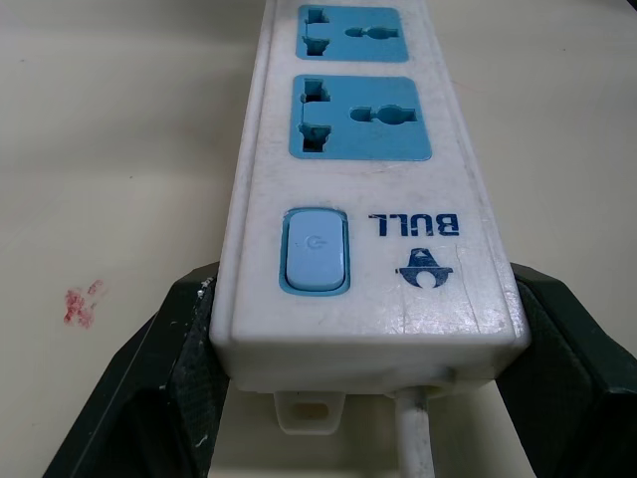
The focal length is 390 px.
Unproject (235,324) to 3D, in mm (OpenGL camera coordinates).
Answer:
(-14, -14, -66)

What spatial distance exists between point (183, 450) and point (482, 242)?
0.065 m

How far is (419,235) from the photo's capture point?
0.077 metres

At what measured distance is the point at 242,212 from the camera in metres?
0.081

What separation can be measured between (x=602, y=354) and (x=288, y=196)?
0.061 m

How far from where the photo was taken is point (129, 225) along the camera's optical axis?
11.7cm

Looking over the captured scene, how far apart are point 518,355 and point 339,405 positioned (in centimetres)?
3.7

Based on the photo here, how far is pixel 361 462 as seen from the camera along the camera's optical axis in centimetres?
8.6

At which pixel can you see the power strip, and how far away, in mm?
(369, 200), 82 mm

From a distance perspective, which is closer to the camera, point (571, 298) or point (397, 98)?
point (571, 298)

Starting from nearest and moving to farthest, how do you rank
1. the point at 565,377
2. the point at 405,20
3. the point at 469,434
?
1. the point at 565,377
2. the point at 469,434
3. the point at 405,20

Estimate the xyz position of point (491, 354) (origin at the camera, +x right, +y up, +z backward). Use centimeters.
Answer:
(3.0, -2.0, -6.9)

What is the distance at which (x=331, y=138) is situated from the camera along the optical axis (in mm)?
93

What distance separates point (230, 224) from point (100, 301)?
51 mm

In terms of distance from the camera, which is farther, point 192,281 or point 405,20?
point 405,20

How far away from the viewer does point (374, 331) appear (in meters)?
0.066

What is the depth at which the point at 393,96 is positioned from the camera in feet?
0.337

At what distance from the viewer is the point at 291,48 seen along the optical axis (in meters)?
0.116
